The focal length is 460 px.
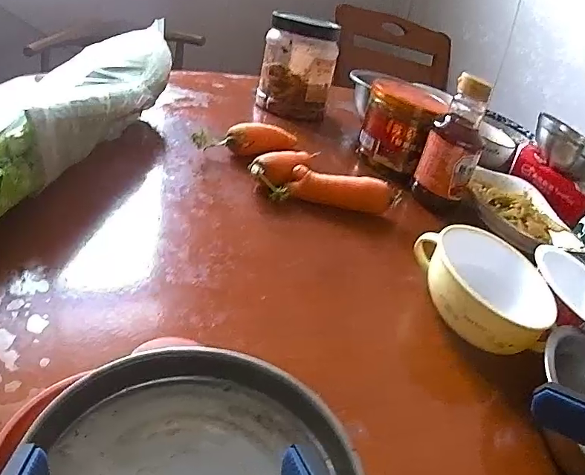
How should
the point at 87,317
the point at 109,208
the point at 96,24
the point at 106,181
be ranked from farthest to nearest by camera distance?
1. the point at 96,24
2. the point at 106,181
3. the point at 109,208
4. the point at 87,317

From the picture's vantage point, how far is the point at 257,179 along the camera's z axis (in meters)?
0.408

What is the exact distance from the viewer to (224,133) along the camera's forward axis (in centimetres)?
52.2

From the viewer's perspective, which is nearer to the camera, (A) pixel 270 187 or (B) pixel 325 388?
(B) pixel 325 388

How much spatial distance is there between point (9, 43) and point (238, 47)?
0.695 metres

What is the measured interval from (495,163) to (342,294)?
1.434 feet

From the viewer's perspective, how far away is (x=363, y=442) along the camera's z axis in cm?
23.3

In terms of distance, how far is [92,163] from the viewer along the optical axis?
40.0 centimetres

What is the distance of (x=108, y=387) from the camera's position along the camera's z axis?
0.172m

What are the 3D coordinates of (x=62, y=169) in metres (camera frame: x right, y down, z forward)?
(-0.189, -0.065, 0.348)

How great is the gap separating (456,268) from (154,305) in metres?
0.244

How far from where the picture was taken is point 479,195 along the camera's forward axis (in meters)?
0.533

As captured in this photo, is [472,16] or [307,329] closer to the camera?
[307,329]

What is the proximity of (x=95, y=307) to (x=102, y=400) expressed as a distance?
0.100 meters

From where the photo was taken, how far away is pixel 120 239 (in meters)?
0.316

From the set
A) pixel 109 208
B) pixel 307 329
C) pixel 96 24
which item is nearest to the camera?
pixel 307 329

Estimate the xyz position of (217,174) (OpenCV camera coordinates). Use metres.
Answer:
(-0.069, -0.061, 0.432)

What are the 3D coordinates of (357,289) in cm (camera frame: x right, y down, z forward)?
(5.0, 3.7, 34.1)

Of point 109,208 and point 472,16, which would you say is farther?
point 472,16

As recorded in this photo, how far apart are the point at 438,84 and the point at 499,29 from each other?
304 millimetres

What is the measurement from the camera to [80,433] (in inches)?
6.29

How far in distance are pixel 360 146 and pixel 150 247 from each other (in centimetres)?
32.6

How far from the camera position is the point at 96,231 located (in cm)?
31.7
